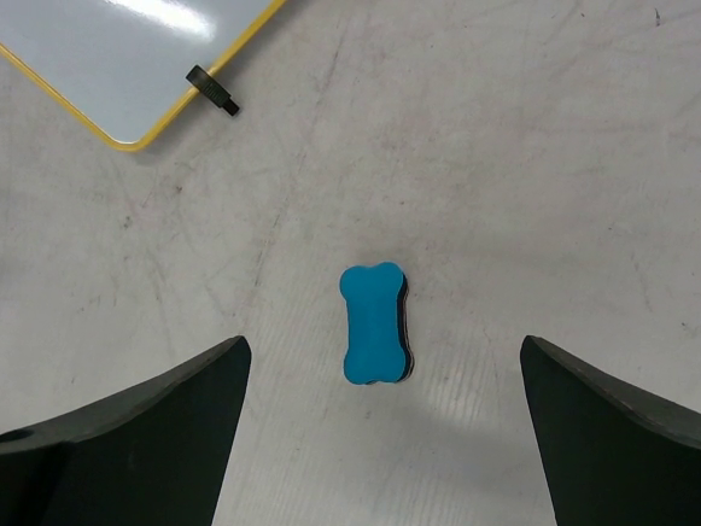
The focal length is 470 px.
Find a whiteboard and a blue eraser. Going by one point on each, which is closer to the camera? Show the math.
Whiteboard: pixel (114, 59), depth ≈ 33.7 cm
Blue eraser: pixel (379, 356), depth ≈ 27.5 cm
Depths: 27.5 < 33.7
Closer: blue eraser
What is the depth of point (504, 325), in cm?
28.6
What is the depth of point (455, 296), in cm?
29.7
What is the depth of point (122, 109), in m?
0.34
